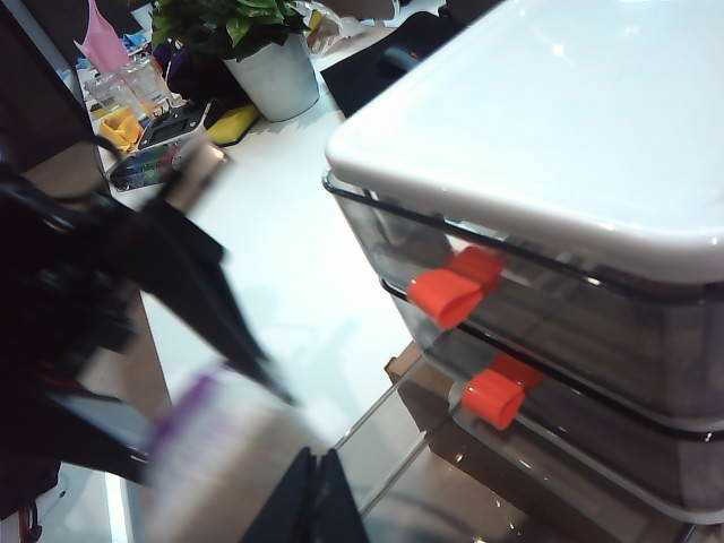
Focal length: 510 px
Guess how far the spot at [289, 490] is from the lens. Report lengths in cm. 8.5
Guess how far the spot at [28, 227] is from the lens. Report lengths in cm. 18.9
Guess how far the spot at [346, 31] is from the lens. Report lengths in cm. 119.6
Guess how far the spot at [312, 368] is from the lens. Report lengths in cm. 45.8
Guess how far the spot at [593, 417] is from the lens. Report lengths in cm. 15.1
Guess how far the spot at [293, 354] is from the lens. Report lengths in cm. 48.2
